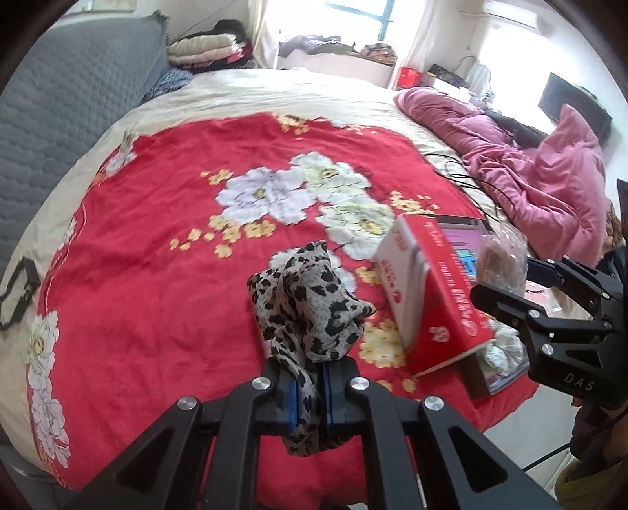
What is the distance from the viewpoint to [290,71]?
3.864ft

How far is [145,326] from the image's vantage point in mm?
222

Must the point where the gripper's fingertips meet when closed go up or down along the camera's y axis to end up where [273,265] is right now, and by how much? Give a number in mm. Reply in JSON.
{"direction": "up", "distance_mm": 46}

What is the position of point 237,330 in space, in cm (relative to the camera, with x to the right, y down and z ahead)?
(-8.0, 6.0, 24.6)

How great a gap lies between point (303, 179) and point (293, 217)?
118 mm

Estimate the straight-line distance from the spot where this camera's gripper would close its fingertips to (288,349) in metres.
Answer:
0.041

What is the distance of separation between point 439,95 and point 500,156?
0.448 m

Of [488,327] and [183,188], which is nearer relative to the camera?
[488,327]

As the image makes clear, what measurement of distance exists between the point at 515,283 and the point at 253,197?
1.232 feet

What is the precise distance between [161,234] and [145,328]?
0.486 feet

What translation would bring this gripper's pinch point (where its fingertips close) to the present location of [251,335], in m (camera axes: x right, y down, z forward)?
(-0.064, 0.031, 0.116)

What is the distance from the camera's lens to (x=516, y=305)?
0.339ft

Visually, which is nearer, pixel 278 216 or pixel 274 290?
pixel 274 290

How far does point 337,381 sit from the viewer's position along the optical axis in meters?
0.081

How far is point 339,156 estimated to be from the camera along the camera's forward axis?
1.639ft

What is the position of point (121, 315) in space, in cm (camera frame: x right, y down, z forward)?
(-22.8, 4.9, 22.1)

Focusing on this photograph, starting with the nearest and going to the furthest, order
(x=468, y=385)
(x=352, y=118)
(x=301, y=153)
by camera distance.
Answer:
(x=468, y=385)
(x=301, y=153)
(x=352, y=118)

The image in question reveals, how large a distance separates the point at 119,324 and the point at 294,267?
255 millimetres

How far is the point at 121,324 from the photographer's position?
214mm

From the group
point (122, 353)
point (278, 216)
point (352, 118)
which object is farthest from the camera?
point (352, 118)

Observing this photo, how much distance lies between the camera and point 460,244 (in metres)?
0.393

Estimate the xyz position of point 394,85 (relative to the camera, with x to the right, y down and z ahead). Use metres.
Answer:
(1.014, -2.312, 2.149)

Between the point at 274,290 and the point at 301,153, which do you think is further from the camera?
the point at 301,153

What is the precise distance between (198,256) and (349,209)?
0.822ft

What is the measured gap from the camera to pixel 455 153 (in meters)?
0.735

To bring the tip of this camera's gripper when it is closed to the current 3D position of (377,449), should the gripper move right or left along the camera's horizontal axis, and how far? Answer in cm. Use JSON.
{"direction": "right", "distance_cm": 1.7}

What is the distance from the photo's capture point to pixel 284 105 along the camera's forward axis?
700mm
